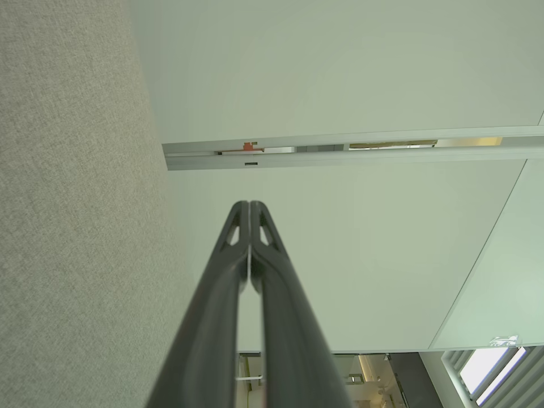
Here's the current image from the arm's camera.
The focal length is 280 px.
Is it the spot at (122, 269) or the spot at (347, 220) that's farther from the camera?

spot at (347, 220)

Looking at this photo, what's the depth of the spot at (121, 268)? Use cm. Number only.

25.8

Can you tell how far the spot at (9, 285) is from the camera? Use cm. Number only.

14.0

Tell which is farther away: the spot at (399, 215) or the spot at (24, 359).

spot at (399, 215)

